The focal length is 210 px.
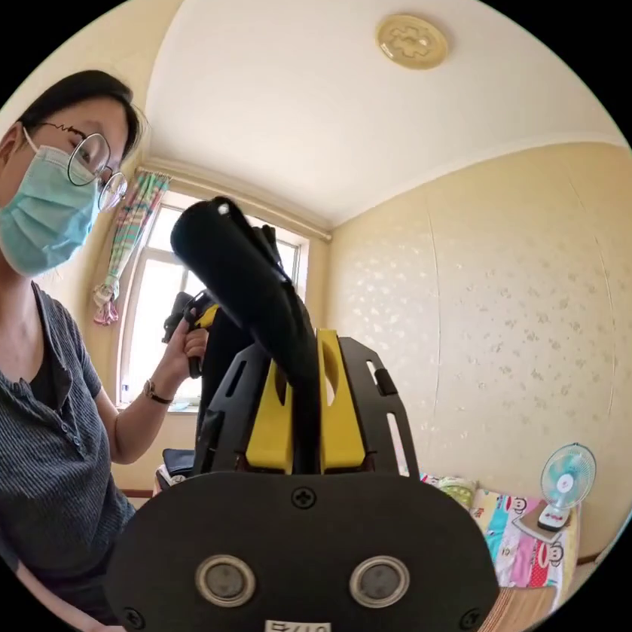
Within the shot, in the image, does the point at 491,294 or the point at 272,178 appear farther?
the point at 272,178

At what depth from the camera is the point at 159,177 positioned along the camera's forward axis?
1.589 m

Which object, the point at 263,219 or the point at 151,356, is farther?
the point at 263,219

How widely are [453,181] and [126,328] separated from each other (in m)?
3.446

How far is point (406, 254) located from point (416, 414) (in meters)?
1.492

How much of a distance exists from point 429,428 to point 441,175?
7.940 ft

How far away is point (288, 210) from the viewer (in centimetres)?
254.7

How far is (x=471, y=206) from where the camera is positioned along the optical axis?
146.8cm

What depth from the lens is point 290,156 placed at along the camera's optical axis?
1824 millimetres

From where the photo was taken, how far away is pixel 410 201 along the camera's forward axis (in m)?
1.977

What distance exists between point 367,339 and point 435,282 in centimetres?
86.3

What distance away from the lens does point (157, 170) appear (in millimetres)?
1579

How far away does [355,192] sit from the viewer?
2.247 m

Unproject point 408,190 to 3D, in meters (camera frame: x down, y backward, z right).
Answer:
(-1.392, -2.012, 1.029)

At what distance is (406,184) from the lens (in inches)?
78.29

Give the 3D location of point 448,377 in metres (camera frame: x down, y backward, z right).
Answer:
(0.462, -1.457, 1.067)

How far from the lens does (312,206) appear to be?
2528 mm

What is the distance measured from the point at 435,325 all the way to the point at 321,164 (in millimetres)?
1911

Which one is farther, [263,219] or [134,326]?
[263,219]

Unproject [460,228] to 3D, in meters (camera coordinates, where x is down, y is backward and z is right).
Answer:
(-0.787, -1.541, 1.271)

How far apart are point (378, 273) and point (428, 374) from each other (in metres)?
1.132
